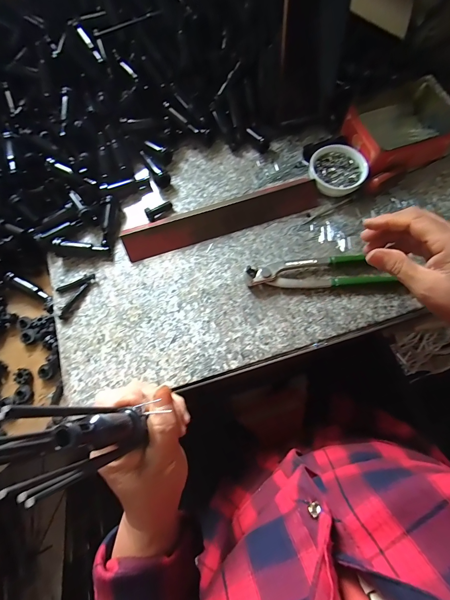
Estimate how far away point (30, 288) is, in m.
0.378
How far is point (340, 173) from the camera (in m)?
0.382
